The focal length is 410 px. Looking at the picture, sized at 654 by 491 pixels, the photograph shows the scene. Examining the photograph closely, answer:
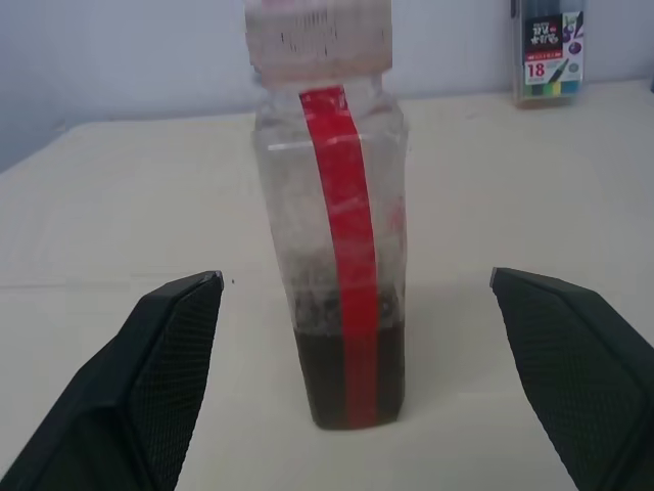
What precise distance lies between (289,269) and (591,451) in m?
0.109

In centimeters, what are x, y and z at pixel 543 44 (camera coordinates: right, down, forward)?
(29.9, -27.8, 54.1)

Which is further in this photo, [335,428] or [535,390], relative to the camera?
[335,428]

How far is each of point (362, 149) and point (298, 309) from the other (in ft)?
0.237

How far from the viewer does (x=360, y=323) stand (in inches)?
6.38

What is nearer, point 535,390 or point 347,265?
point 535,390

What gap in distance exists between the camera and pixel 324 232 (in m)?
0.139

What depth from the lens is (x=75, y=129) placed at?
0.687 metres

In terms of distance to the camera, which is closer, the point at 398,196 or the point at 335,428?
the point at 398,196

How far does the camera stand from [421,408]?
204 millimetres

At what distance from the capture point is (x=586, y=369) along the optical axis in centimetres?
6.7

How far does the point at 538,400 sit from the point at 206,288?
0.075m

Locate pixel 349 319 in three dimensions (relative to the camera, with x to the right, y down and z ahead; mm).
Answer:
(10, 29, 161)

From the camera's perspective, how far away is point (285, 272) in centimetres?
15.8

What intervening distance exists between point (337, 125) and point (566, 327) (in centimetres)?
8.3

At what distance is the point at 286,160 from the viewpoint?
0.125 metres

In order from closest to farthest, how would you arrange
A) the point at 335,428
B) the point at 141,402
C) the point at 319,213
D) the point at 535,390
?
the point at 141,402
the point at 535,390
the point at 319,213
the point at 335,428

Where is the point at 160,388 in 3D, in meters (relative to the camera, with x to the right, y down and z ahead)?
(-0.027, 0.023, 0.066)

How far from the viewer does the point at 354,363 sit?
0.567 ft

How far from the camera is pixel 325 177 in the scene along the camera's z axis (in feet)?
0.418

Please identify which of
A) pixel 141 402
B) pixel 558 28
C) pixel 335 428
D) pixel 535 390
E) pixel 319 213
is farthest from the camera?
pixel 558 28
